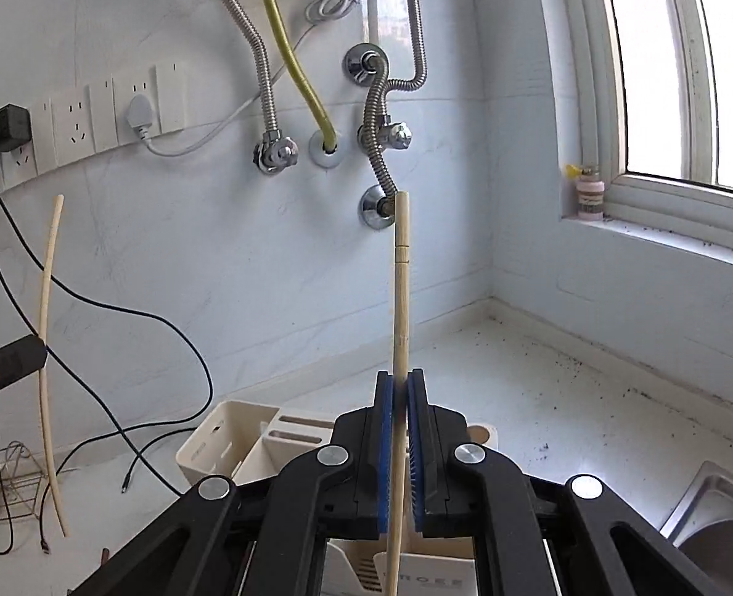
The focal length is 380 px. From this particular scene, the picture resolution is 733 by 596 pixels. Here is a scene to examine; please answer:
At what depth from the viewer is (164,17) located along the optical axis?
0.314 m

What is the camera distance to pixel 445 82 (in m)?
0.509

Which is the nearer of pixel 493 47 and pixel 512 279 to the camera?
pixel 493 47

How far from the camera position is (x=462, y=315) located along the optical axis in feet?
2.193

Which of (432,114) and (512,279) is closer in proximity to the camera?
(432,114)

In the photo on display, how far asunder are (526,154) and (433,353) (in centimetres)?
35.5

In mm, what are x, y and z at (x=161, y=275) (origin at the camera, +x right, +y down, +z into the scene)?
(-258, -27, 427)

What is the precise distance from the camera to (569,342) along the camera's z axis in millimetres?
535

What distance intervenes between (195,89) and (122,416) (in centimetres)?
44.8

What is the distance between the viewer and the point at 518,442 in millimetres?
405

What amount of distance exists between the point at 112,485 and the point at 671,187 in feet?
2.856

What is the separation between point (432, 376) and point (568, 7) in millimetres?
617

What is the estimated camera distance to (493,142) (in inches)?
22.43

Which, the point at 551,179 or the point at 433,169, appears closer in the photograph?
the point at 551,179

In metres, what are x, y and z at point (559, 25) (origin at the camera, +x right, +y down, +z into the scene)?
(0.275, -0.401, 0.395)

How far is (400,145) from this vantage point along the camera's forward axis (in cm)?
43.5

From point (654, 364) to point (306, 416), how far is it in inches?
18.17

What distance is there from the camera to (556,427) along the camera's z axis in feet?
1.349

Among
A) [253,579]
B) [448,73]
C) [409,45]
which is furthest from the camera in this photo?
[448,73]

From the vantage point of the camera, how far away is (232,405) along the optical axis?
284 millimetres

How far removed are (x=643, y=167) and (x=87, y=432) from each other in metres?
0.917

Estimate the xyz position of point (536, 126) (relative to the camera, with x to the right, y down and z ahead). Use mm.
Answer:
(248, -255, 481)

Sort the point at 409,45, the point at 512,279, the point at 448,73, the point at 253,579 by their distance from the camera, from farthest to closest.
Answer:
the point at 512,279, the point at 448,73, the point at 409,45, the point at 253,579
